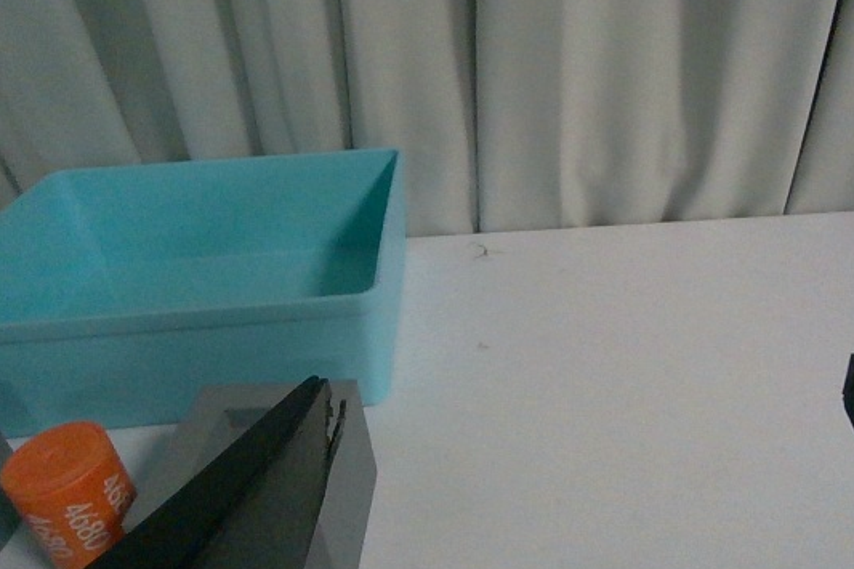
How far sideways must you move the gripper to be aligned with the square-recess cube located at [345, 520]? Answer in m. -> left: 0.097
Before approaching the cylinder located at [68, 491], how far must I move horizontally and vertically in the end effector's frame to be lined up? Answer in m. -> left: 0.228 and down: 0.196
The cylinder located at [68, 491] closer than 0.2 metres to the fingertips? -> No
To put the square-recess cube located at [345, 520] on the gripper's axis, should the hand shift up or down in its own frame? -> down
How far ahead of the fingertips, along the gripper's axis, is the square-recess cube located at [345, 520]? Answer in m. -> 0.141
